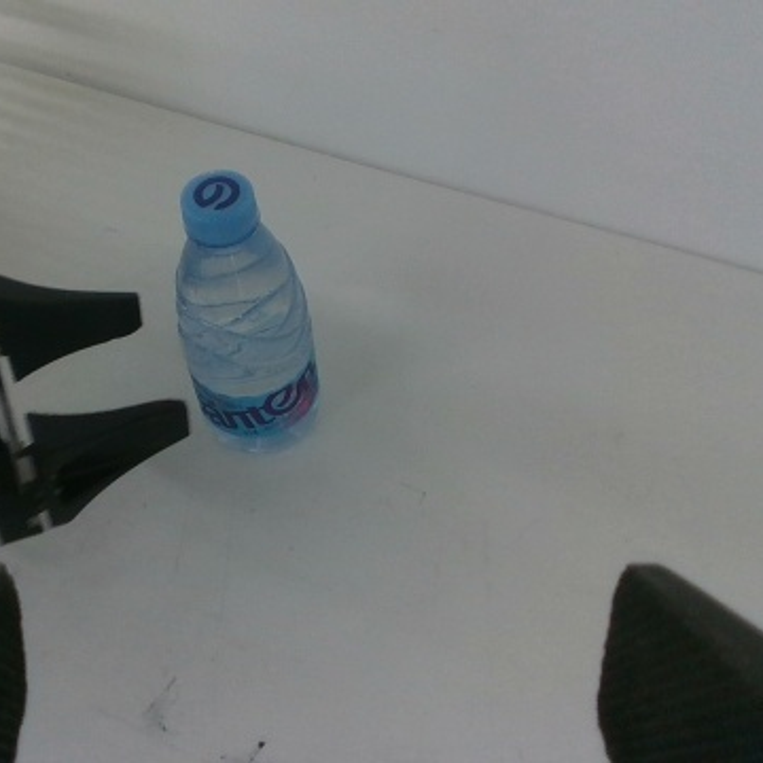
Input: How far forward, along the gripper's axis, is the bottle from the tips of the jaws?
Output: approx. 32 cm
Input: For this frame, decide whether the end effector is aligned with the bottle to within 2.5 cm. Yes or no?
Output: no
